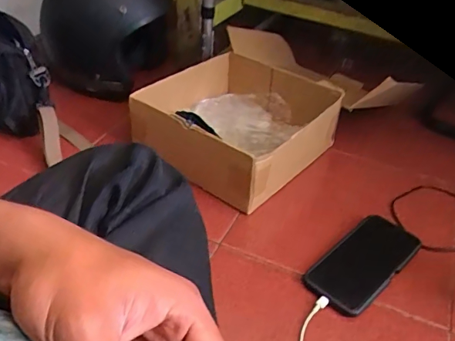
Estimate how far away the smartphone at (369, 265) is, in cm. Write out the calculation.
Edge pixels: (401, 227), (329, 304)
True size across the line of sight ≈ 13.3 cm
Size in pixels = √((401 − 329)² + (304 − 227)²) = 105 px
Focal length ≈ 450 px
Depth = focal length × true size / size in pixels = 450 × 13.3 / 105 = 57.0 cm
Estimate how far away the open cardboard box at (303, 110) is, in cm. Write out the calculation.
Edge pixels: (131, 134), (418, 84)
True size across the line of sight ≈ 50.1 cm
Size in pixels = √((418 − 131)² + (134 − 84)²) = 291 px
Depth = focal length × true size / size in pixels = 450 × 50.1 / 291 = 77.5 cm
